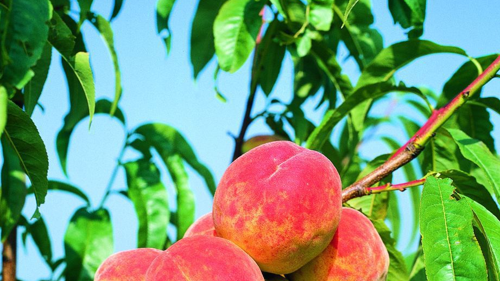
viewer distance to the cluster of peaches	0.509 m.
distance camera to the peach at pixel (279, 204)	0.509 m.
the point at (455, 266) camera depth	0.494 m.
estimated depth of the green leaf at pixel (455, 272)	0.494 m.
